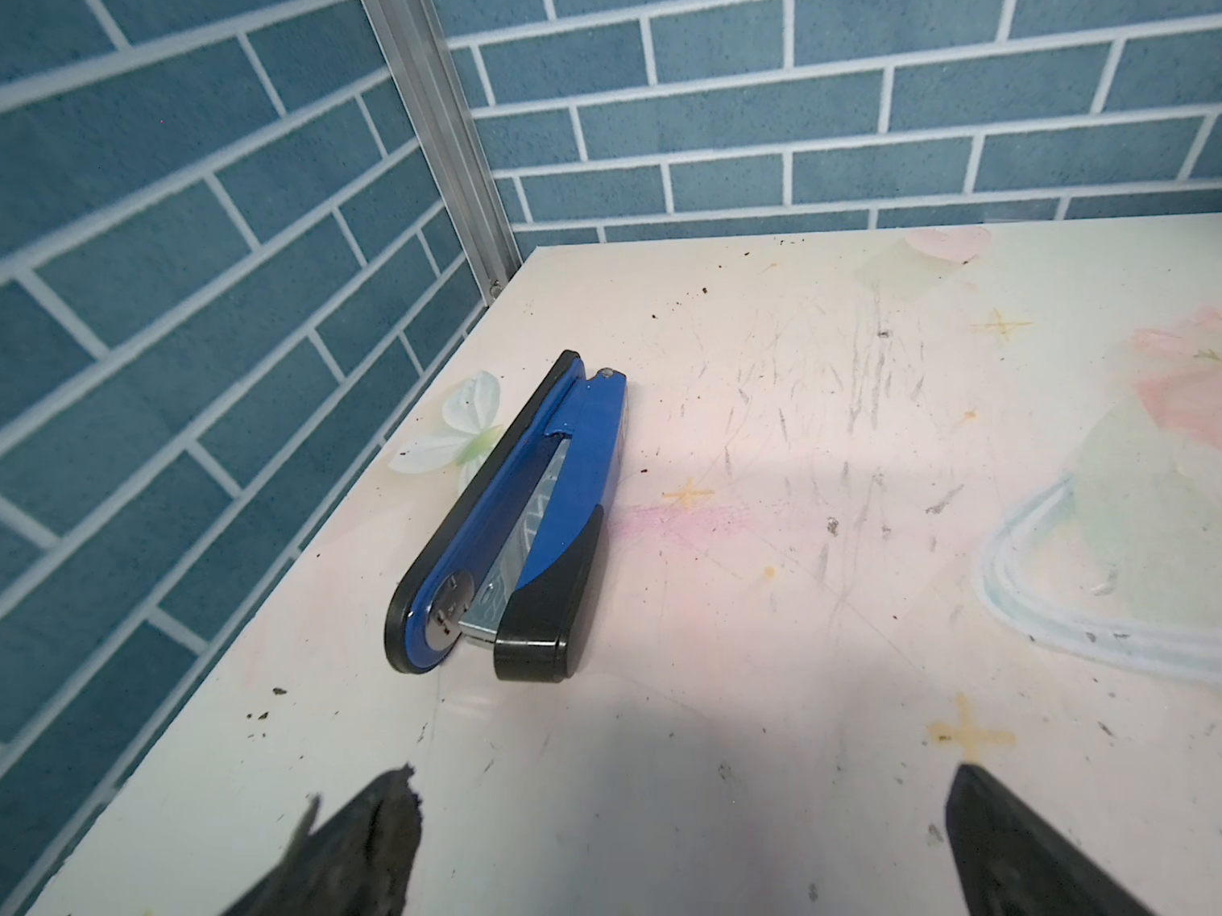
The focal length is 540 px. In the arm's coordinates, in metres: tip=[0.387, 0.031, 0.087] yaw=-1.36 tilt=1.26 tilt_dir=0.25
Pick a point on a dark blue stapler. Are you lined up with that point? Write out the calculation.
Dark blue stapler: at (499, 582)
Going straight down, the gripper lands at: (713, 876)
Gap right in the image ≈ -0.078 m
Gap up in the image ≈ 0.090 m
Image right, in the arm's axes = (cos(yaw), sin(yaw)) = (cos(-1.36), sin(-1.36)) = (0.209, -0.978)
Image up, in the arm's axes = (-sin(yaw), cos(yaw)) = (0.978, 0.209)
Move = gap right * image right + gap up * image up = -0.078 * (0.209, -0.978) + 0.090 * (0.978, 0.209) = (0.072, 0.095) m
New position = tip + move = (0.387, 0.031) + (0.072, 0.095) = (0.459, 0.126) m
Distance to move = sqrt(0.072^2 + 0.095^2) = 0.119 m
Lined up (within 0.02 m)? 0.119 >= 0.02, so no
